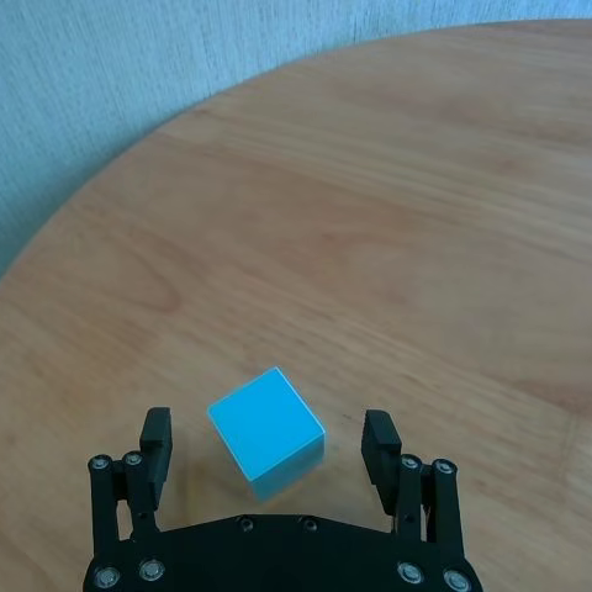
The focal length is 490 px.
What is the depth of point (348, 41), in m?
0.368
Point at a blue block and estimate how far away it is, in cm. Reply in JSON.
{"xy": [271, 432], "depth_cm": 16.2}
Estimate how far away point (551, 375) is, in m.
0.191
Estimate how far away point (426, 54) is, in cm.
33.5
